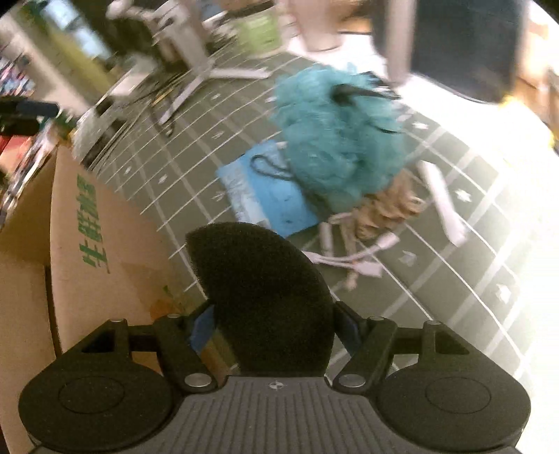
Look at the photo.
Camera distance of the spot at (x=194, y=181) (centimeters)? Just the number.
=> 32.2
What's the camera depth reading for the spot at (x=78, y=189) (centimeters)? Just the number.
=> 16.0
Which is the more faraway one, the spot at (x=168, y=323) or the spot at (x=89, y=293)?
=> spot at (x=89, y=293)
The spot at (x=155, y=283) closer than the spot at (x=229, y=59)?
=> yes
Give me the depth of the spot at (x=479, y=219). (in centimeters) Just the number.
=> 20.6
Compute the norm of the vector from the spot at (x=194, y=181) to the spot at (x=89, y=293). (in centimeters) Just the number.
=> 23.4
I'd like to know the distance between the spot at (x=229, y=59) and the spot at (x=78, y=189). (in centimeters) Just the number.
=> 45.6
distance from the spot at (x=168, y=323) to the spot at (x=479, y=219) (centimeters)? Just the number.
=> 27.8
